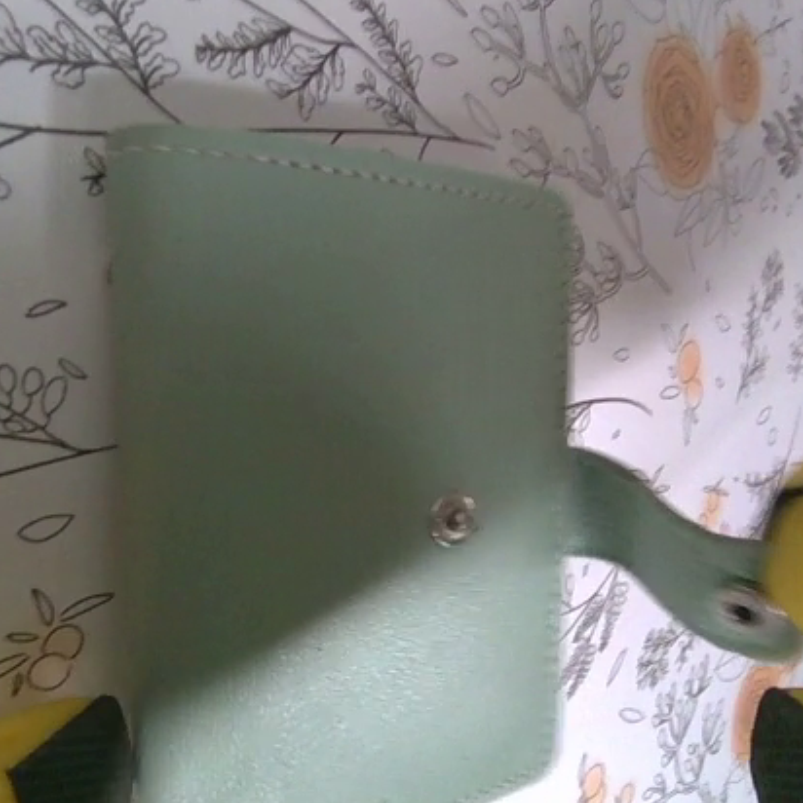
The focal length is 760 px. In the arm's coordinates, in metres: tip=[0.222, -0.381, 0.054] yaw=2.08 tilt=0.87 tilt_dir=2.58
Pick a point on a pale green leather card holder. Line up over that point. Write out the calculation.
Pale green leather card holder: pixel (351, 478)
Spot straight below the gripper: (327, 682)
Offset right in the picture ≈ 0.004 m
Offset up in the picture ≈ 0.029 m
Picture right, in the arm's axes = (cos(yaw), sin(yaw)) = (cos(2.08), sin(2.08)) = (-0.487, 0.873)
Picture up, in the arm's axes = (-sin(yaw), cos(yaw)) = (-0.873, -0.487)
Move = offset right × picture right + offset up × picture up = 0.004 × (-0.487, 0.873) + 0.029 × (-0.873, -0.487) = (-0.027, -0.011) m
Goal = tip + move = (0.222, -0.381) + (-0.027, -0.011) = (0.195, -0.392) m
Length of the move = √((-0.027)² + (-0.011)²) = 0.029 m
Lined up already (within 0.02 m)? 0.029 ≥ 0.02, so no
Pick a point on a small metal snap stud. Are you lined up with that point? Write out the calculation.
Small metal snap stud: pixel (451, 517)
Spot straight below the gripper: (327, 682)
Offset right in the picture ≈ 0.022 m
Offset up in the picture ≈ 0.022 m
Picture right, in the arm's axes = (cos(yaw), sin(yaw)) = (cos(2.08), sin(2.08)) = (-0.487, 0.873)
Picture up, in the arm's axes = (-sin(yaw), cos(yaw)) = (-0.873, -0.487)
Move = offset right × picture right + offset up × picture up = 0.022 × (-0.487, 0.873) + 0.022 × (-0.873, -0.487) = (-0.030, 0.008) m
Goal = tip + move = (0.222, -0.381) + (-0.030, 0.008) = (0.192, -0.373) m
Length of the move = √((-0.030)² + 0.008²) = 0.031 m
Lined up (within 0.02 m)? 0.031 ≥ 0.02, so no
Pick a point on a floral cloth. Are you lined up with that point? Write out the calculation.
Floral cloth: pixel (755, 141)
Spot straight below the gripper: (327, 682)
Offset right in the picture ≈ 0.178 m
Offset up in the picture ≈ 0.118 m
Picture right, in the arm's axes = (cos(yaw), sin(yaw)) = (cos(2.08), sin(2.08)) = (-0.487, 0.873)
Picture up, in the arm's axes = (-sin(yaw), cos(yaw)) = (-0.873, -0.487)
Move = offset right × picture right + offset up × picture up = 0.178 × (-0.487, 0.873) + 0.118 × (-0.873, -0.487) = (-0.190, 0.098) m
Goal = tip + move = (0.222, -0.381) + (-0.190, 0.098) = (0.032, -0.283) m
Length of the move = √((-0.190)² + 0.098²) = 0.214 m
Lined up (within 0.02 m)? 0.214 ≥ 0.02, so no
